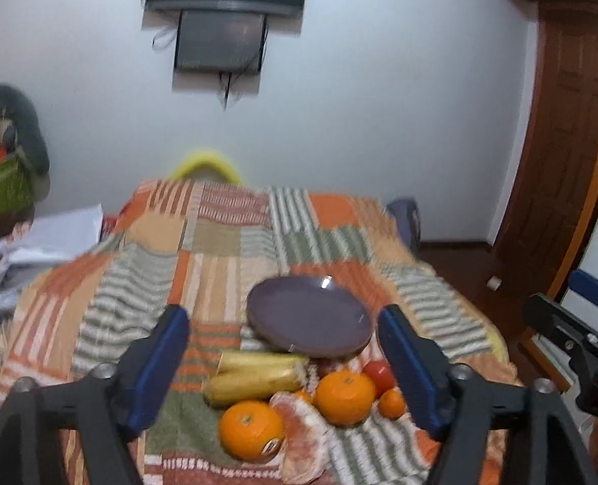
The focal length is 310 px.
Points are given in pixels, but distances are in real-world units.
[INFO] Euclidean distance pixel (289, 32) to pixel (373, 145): 2.4 feet.
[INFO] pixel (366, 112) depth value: 4.9 feet.
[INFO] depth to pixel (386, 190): 5.8 feet.
